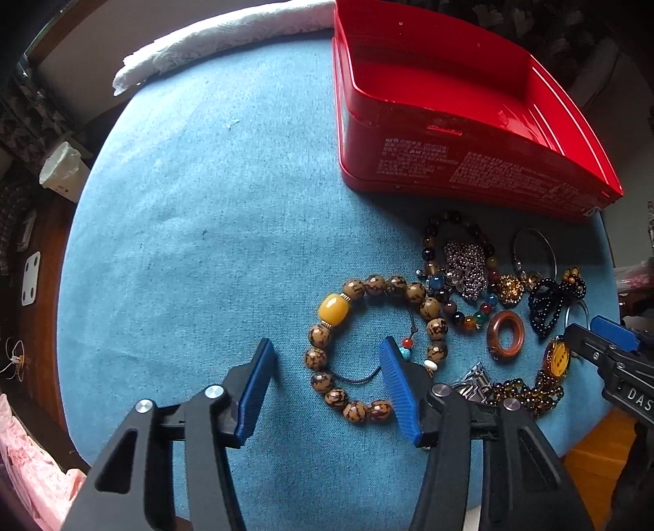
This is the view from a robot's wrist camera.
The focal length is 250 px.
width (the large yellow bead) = 0.013 metres
